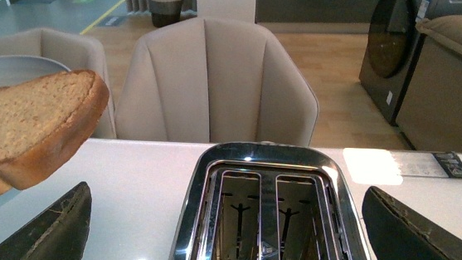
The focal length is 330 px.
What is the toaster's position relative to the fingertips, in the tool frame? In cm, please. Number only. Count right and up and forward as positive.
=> 4.6, -14.3, 11.0
